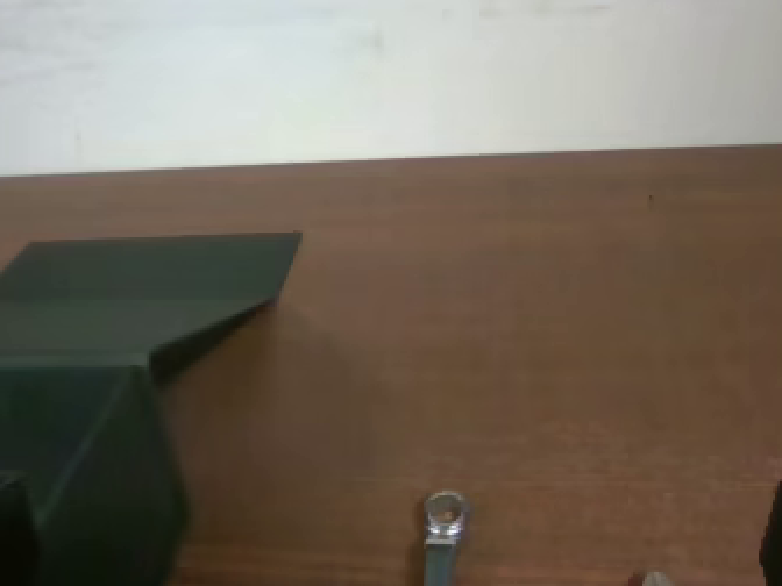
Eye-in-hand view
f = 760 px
Question: Current distance from fingertips to the silver wrench in metres? Reply in plain English.
Answer: Around 0.252 m, I'd say.

